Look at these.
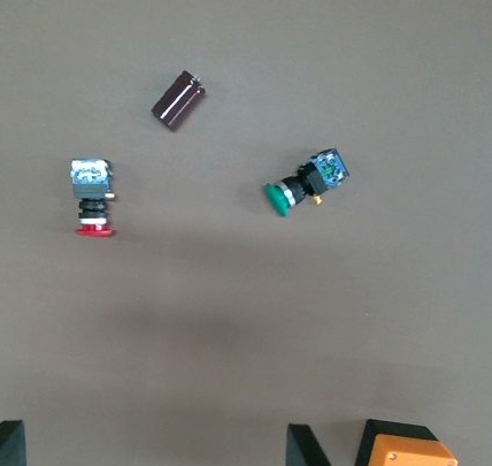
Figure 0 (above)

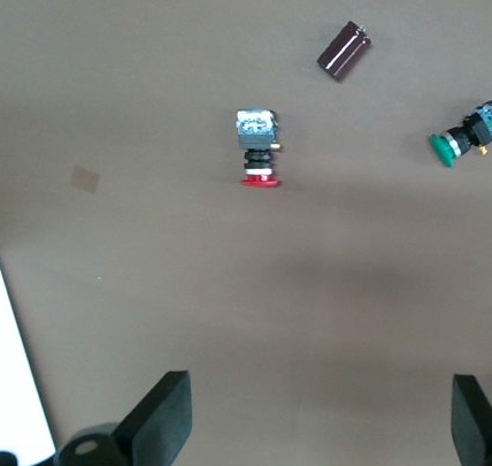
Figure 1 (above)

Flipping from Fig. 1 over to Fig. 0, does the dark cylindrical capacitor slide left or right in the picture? Left
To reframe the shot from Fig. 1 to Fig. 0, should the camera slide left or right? Right
